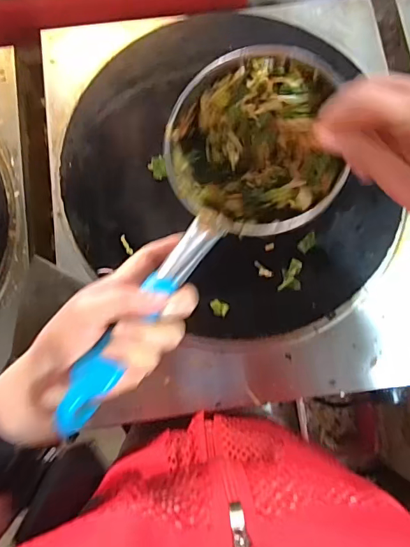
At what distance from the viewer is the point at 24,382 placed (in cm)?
30.7

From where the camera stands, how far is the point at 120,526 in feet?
0.83

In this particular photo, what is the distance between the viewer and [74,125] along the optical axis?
19.57 inches

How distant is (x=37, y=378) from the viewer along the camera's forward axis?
0.31 metres

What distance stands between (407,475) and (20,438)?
96.8cm

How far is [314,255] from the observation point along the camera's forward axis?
0.49m

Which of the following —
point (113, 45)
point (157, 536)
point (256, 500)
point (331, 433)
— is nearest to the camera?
point (157, 536)

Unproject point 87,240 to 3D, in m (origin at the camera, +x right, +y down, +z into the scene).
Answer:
(-0.132, -0.038, 0.484)

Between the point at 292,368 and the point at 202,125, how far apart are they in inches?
20.25

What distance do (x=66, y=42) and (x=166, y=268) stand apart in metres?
0.38

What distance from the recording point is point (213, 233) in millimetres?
370

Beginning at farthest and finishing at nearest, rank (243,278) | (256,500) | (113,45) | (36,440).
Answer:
(113,45) > (243,278) > (36,440) > (256,500)

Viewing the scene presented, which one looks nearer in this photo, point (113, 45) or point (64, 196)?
point (64, 196)

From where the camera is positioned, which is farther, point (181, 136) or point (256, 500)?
point (181, 136)

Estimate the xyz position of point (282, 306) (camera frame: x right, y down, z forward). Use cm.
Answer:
(8.4, 3.4, 48.2)

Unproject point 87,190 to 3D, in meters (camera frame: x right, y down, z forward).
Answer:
(-0.134, -0.094, 0.483)

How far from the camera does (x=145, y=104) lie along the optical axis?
1.634ft

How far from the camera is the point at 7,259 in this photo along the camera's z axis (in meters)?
0.51

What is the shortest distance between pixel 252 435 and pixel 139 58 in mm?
440

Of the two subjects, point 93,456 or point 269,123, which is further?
point 269,123

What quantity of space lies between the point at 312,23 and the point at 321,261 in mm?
318

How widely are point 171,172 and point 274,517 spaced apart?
26.9 centimetres

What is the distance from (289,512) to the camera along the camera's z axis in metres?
0.26
